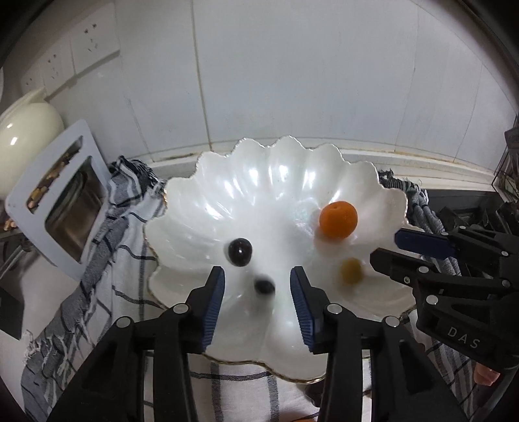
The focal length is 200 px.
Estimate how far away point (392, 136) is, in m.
0.284
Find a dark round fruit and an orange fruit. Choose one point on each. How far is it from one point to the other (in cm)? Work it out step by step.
Dark round fruit: pixel (240, 248), depth: about 20.0 cm
Orange fruit: pixel (337, 218), depth: about 20.9 cm
Offset in the image plane: about 11.0 cm
Depth offset = 20.9 - 20.0 = 0.9 cm
Distance = sqrt(offset in the image plane^2 + depth offset^2) = sqrt(11.0^2 + 0.9^2) = 11.0 cm
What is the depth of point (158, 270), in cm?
15.0
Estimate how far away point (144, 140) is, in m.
0.264
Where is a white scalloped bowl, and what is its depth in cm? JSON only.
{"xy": [267, 197], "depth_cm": 27.3}
